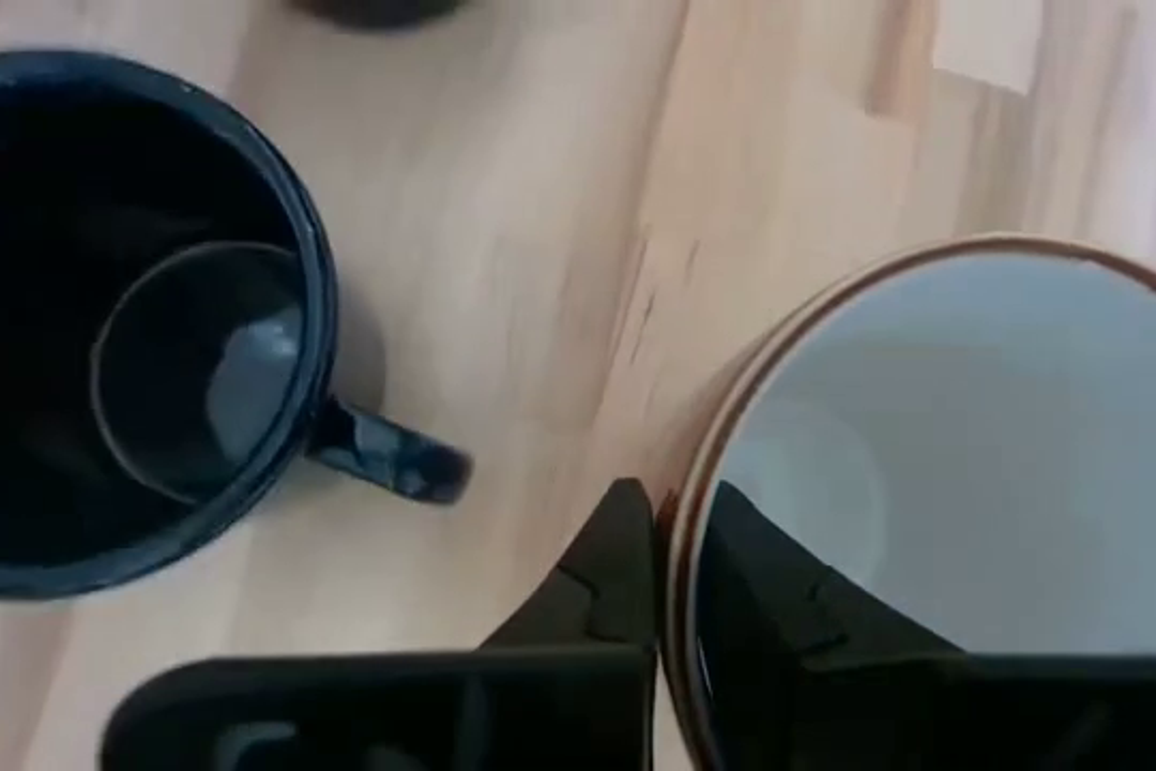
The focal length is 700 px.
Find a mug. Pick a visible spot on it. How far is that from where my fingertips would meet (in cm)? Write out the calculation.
Where the fingertips would meet: at (691, 509), depth ~ 10.9 cm
Mug: at (114, 174), depth ~ 16.2 cm
Forward = object depth - fingertip depth = 16.2 - 10.9 = 5.3 cm
Right of the fingertips ~ -13.0 cm
Down from the fingertips ~ -6.9 cm
Total distance = sqrt(forward**2 + right**2 + down**2) = sqrt(5.3**2 + (-13.0)**2 + (-6.9)**2) = 15.6 cm
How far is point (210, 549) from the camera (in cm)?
20.6
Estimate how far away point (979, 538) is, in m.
0.131
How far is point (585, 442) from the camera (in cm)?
22.5
